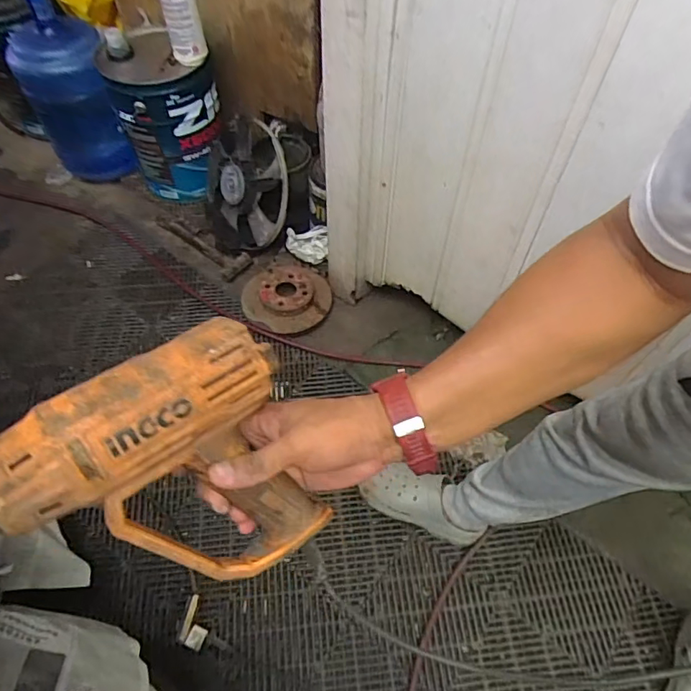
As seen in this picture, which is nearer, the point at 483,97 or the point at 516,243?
the point at 483,97

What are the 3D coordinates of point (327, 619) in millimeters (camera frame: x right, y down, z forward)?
(-33, 509, 959)

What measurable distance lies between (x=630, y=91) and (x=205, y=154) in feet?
3.57

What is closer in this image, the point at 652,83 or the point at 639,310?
the point at 639,310

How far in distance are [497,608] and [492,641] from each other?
58 mm

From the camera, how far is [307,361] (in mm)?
1293

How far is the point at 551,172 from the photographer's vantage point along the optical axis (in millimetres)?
826

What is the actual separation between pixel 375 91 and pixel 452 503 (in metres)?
0.74

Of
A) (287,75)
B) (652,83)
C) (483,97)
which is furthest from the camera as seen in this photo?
(287,75)

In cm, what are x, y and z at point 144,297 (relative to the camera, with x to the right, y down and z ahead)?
(-53.6, -12.7, 137.3)

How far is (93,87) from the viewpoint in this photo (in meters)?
1.31

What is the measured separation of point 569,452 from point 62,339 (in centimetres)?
118.5

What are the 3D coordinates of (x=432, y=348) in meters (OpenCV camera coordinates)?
(0.224, 0.006, 1.325)

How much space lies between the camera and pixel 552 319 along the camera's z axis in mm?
363

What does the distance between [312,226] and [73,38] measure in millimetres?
764

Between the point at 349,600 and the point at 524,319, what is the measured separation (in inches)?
31.65

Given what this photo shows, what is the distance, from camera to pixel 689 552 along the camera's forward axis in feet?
3.46

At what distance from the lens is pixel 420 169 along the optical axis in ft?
3.22

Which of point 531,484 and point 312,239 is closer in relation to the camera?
point 531,484

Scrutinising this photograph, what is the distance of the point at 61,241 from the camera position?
1477 millimetres

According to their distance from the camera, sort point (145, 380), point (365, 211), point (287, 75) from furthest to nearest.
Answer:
1. point (287, 75)
2. point (365, 211)
3. point (145, 380)

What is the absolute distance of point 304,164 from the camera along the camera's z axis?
1.39 m

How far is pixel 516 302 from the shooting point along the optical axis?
1.217ft
